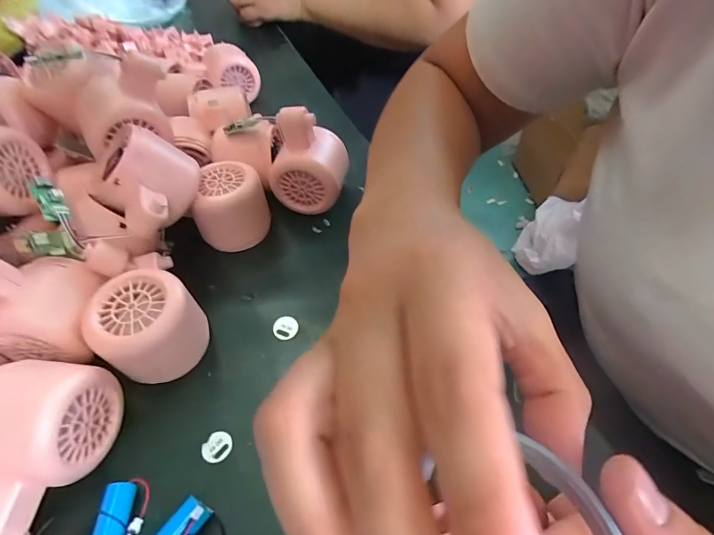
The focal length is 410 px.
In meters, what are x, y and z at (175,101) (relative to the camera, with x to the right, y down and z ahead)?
(-0.184, -0.168, 0.411)

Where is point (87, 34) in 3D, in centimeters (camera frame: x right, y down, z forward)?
(-34.9, -30.2, 52.5)

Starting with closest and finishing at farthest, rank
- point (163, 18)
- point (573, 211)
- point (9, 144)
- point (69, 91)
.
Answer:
point (9, 144) < point (69, 91) < point (163, 18) < point (573, 211)

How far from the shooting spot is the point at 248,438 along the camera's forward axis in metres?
0.230

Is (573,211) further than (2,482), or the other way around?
(573,211)

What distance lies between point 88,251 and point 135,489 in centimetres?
13.8

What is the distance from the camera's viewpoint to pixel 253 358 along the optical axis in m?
0.265

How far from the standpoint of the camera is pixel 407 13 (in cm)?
62.5

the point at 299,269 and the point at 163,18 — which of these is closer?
the point at 299,269

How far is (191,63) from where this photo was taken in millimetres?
441

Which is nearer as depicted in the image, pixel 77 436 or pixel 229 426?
pixel 77 436

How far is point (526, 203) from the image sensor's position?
5.031ft

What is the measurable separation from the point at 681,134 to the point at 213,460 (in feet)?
0.891

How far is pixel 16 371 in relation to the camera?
0.212 metres

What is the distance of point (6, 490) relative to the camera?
190mm

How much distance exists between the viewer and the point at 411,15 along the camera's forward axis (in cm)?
62.9

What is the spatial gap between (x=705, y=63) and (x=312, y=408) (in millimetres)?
191

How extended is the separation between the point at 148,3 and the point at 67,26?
293mm

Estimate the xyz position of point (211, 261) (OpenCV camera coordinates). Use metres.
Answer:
(-0.115, -0.005, 0.321)

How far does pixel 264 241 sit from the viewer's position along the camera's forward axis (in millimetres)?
331

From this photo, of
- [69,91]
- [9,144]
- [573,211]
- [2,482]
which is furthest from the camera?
[573,211]

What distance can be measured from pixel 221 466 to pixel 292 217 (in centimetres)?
19.5

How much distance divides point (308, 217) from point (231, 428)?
0.177 m
